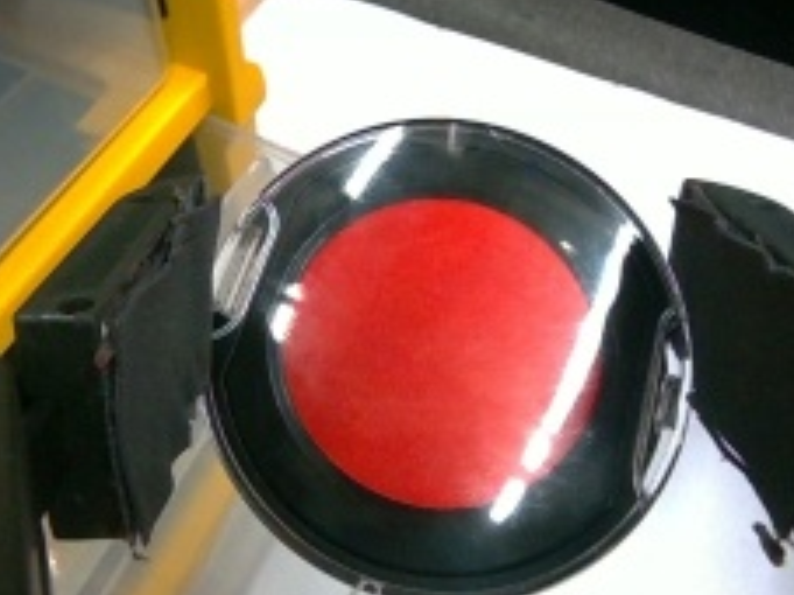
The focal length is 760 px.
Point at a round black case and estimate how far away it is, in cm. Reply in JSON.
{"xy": [445, 362], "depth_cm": 7.9}
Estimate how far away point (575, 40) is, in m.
1.420
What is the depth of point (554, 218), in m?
0.085
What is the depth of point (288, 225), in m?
0.084
